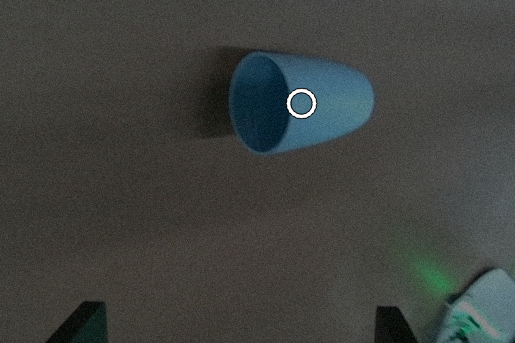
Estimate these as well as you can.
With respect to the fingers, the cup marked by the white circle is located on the right.
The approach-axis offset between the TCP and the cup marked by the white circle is 169 mm.
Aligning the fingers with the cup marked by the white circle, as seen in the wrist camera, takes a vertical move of 87 mm up.
